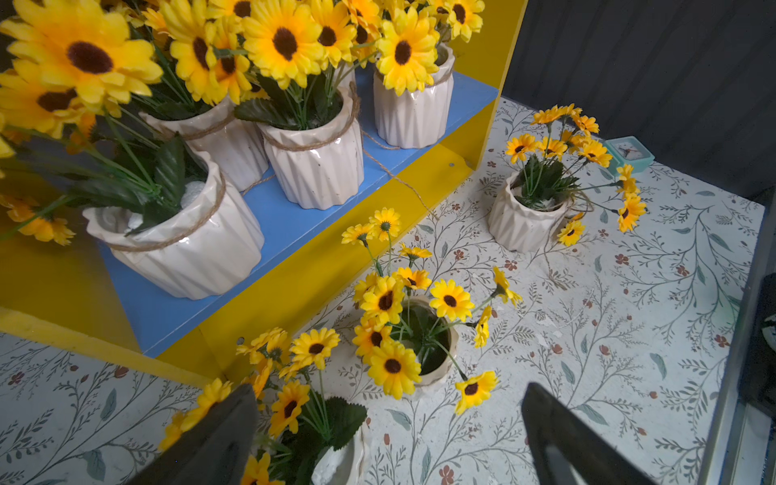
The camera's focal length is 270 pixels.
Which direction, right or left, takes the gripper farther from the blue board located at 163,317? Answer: right
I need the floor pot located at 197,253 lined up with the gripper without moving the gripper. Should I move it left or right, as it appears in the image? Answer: right
